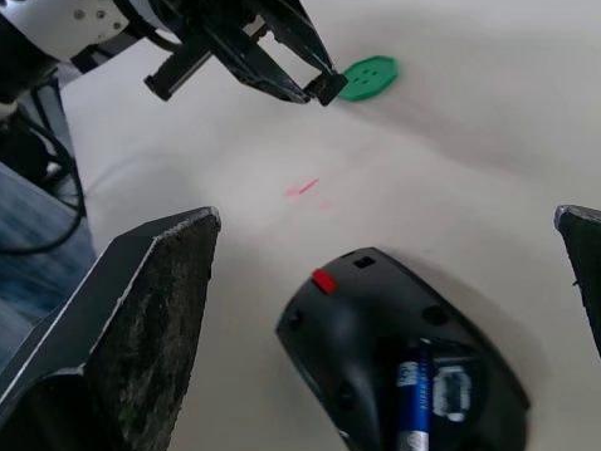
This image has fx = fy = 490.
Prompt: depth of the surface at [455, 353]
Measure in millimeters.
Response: 157

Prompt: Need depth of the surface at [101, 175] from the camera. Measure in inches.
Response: 16.5

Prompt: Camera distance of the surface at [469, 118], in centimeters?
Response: 26.0

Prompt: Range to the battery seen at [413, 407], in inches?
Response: 6.1

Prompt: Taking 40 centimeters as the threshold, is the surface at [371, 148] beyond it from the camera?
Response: No.

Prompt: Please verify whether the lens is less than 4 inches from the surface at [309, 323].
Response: No.

